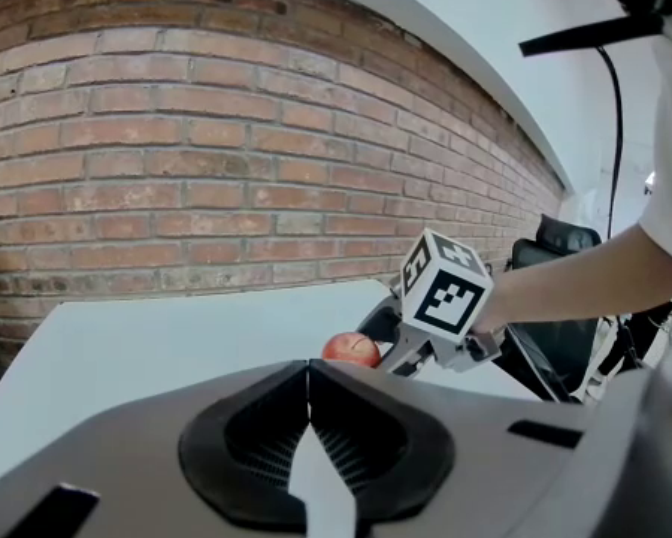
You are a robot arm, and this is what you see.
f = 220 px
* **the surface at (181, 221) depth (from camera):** 373 mm
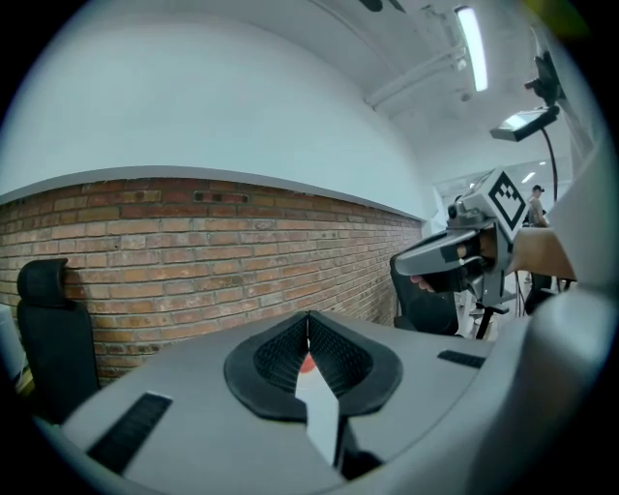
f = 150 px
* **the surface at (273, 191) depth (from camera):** 694 mm
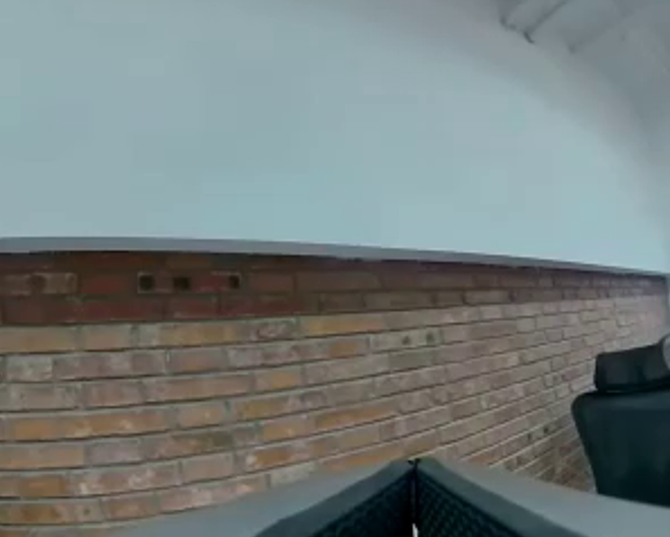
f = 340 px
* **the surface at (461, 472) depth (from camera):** 84 mm
